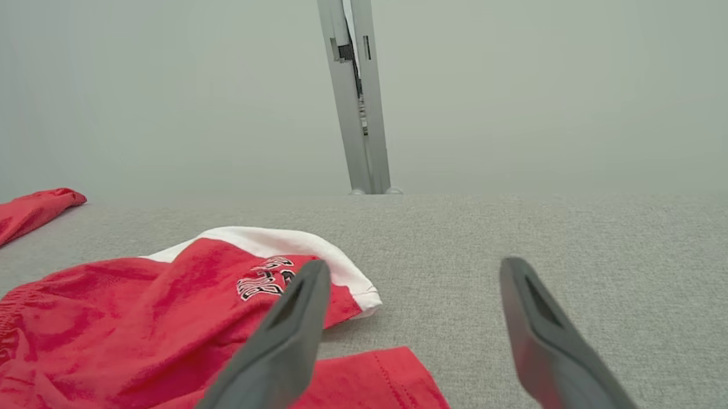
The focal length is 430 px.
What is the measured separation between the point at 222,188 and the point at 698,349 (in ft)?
2.686

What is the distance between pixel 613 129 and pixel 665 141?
8.3 cm

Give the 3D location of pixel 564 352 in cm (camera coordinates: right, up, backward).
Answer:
(3.6, -2.7, -7.3)

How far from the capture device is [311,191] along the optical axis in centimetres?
83.9

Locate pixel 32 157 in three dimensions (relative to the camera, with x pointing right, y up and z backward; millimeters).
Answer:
(-701, 98, -956)

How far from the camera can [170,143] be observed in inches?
34.03

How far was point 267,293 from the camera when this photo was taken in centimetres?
25.6

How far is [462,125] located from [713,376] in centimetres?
55.8

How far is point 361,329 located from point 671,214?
30.1cm

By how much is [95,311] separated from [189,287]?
71 mm

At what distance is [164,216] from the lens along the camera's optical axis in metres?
0.493

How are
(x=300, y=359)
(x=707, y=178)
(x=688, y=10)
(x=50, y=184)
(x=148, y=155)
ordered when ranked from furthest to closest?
(x=50, y=184)
(x=148, y=155)
(x=707, y=178)
(x=688, y=10)
(x=300, y=359)

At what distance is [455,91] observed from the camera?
0.697 m

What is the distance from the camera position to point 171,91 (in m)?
0.815

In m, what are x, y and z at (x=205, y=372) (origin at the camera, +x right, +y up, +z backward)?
(-0.086, -0.092, -0.233)

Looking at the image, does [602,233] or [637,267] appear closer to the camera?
[637,267]

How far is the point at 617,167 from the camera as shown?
0.683m

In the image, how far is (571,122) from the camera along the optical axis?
673mm

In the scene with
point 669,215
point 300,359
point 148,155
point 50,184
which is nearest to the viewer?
point 300,359

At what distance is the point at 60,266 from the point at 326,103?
47.0cm

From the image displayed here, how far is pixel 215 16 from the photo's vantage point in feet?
2.422

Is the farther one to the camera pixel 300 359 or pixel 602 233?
pixel 602 233
